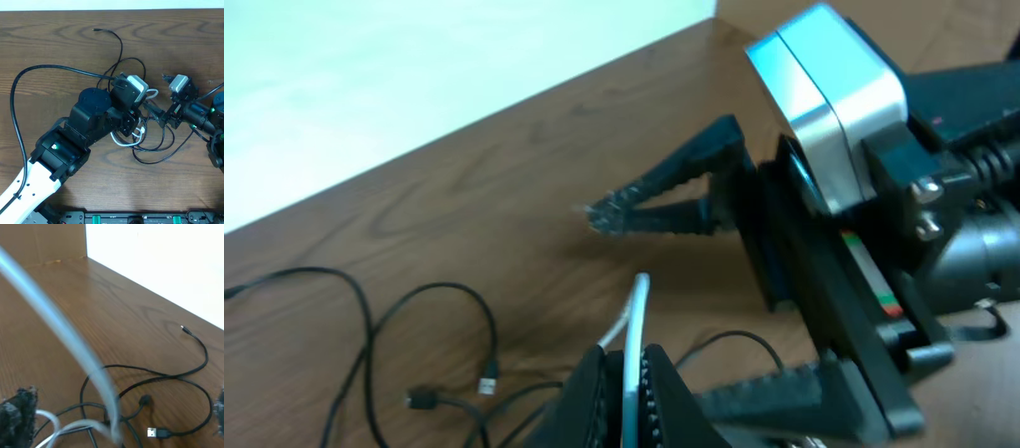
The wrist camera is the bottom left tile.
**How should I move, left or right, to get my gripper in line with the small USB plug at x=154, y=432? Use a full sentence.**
Horizontally, the small USB plug at x=154, y=432 is offset from the gripper to the right.

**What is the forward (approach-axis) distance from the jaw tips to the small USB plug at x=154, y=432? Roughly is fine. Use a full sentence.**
The small USB plug at x=154, y=432 lies ahead of the gripper tips, along the gripper axis, by 15 cm.

